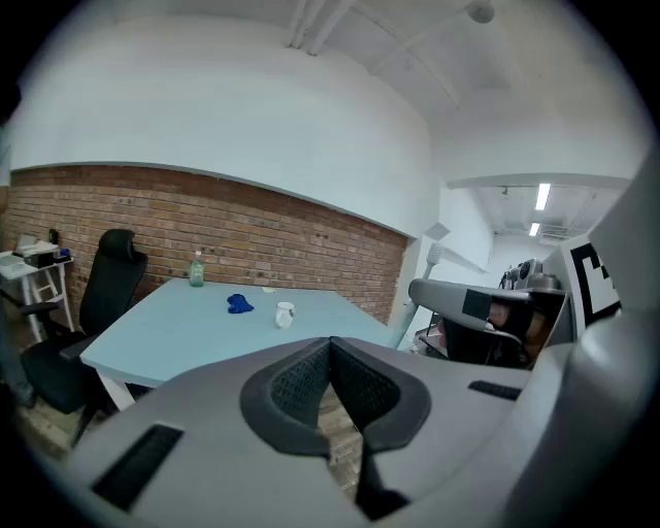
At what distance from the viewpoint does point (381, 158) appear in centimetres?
124.3

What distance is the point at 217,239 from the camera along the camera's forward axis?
898mm

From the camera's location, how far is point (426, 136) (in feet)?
5.166

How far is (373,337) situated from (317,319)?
0.303 meters

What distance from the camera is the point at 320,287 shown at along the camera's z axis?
4.337 ft

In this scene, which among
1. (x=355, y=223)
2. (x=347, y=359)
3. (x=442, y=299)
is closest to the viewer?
(x=347, y=359)

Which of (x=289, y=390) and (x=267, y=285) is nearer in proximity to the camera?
(x=289, y=390)

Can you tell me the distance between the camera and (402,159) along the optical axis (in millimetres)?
1377

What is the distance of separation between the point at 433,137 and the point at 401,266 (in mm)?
1931

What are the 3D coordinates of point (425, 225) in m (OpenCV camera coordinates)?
(1.101, -0.439, 1.627)

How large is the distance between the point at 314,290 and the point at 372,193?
3.197 feet

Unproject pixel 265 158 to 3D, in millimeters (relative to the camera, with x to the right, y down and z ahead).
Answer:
(-409, -657, 828)

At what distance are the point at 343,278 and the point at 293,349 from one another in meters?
1.347

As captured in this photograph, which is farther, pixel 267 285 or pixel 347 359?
pixel 267 285

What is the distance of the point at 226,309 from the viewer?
64.6 cm

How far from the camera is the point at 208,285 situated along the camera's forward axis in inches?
33.45

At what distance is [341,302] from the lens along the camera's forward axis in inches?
44.22

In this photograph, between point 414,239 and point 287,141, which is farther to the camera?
point 414,239

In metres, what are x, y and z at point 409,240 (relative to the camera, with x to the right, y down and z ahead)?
(0.959, -0.269, 1.762)

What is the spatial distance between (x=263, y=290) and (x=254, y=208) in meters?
0.568

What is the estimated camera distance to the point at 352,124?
1.053 meters

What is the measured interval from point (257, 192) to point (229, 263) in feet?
1.731

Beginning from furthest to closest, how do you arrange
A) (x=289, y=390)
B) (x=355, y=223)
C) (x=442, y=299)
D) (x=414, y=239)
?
(x=414, y=239) → (x=355, y=223) → (x=442, y=299) → (x=289, y=390)
